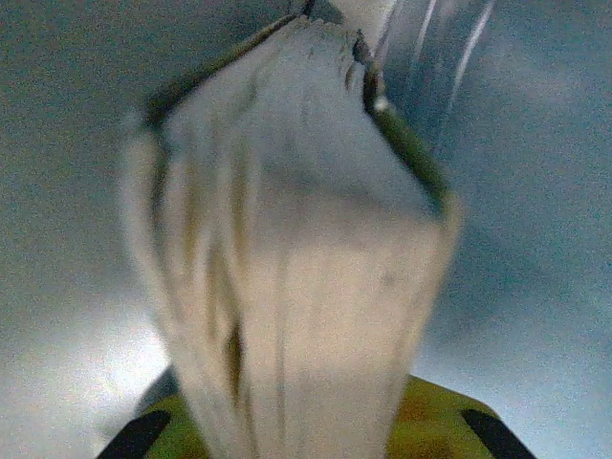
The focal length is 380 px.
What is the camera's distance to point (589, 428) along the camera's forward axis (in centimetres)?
13.1

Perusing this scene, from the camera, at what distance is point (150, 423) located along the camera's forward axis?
0.061 metres

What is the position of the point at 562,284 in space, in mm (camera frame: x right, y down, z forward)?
(97, 19, 141)

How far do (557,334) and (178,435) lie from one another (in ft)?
0.471

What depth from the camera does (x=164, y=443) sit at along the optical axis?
0.182ft

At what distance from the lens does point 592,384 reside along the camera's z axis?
0.430 ft

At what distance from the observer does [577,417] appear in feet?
0.442

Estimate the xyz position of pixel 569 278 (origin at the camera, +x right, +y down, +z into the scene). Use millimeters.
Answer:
(98, 17, 139)

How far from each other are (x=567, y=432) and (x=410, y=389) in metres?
0.110

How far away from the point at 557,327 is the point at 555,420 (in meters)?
0.035

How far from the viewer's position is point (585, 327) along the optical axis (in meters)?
0.134

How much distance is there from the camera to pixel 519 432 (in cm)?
15.1

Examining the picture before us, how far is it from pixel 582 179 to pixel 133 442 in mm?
159

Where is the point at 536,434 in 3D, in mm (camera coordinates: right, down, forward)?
(90, 79, 146)

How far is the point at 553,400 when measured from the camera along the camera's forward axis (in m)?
0.142

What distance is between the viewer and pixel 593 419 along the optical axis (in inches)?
5.13
